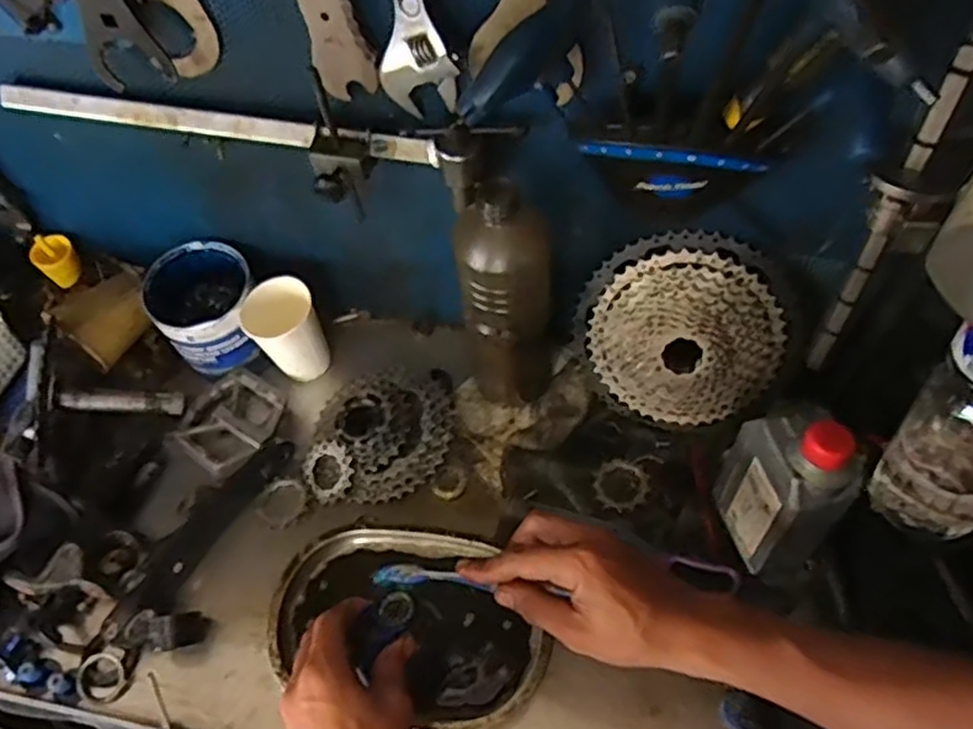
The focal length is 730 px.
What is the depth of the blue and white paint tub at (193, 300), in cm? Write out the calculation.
Edges: (206, 239), (205, 375)
True size ≈ 13.9 cm
Size in pixels = √((206 − 205)² + (375 − 239)²) = 136 px
Distance from the camera = focal length × true size ÷ size in pixels = 730 × 13.9 ÷ 136 = 74.6 cm
